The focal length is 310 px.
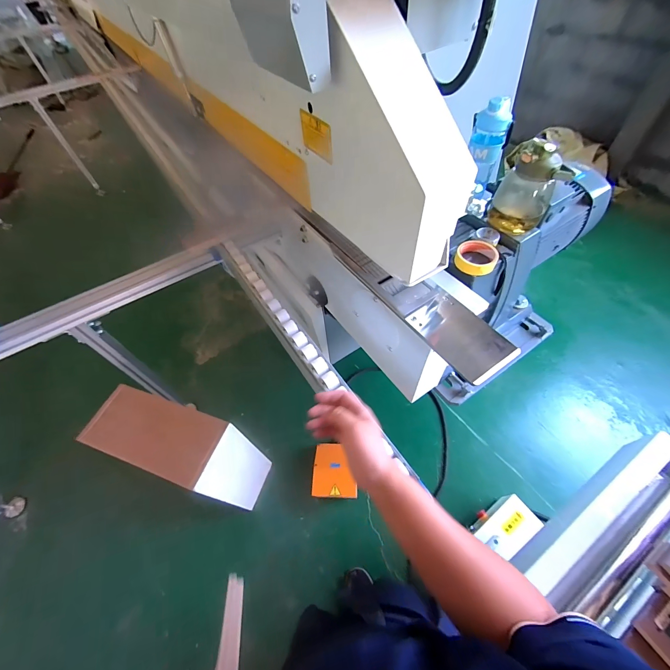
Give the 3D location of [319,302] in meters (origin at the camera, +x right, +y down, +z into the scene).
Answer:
(-0.054, -0.116, 1.082)

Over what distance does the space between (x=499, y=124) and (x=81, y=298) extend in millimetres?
1271

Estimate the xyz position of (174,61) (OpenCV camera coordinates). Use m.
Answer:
(-0.641, -1.093, 1.218)

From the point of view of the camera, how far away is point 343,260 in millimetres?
800

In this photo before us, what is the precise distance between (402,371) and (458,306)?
0.237 metres

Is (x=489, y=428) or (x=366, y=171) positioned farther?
(x=489, y=428)

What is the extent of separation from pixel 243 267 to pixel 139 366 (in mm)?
725

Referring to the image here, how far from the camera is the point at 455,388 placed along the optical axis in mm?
951

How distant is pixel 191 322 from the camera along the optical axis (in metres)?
1.925

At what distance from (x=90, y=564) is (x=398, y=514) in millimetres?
1772

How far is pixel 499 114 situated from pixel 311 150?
1.354ft

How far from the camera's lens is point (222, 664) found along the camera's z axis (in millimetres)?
565

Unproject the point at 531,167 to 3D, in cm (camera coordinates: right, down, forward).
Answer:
(42.1, -35.8, 65.3)

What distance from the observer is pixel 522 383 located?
1588mm

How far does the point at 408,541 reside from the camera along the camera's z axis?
1.206ft

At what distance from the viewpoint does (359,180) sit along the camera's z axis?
2.009 ft

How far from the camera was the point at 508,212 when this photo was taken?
782 millimetres

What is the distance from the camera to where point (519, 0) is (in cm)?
79.0

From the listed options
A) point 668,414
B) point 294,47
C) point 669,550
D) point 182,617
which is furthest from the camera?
point 668,414

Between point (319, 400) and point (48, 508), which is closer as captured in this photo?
point (319, 400)

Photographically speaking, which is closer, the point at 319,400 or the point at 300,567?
the point at 319,400

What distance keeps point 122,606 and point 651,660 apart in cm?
170.0

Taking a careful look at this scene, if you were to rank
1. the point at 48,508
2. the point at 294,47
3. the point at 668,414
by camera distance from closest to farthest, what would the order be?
the point at 294,47
the point at 48,508
the point at 668,414
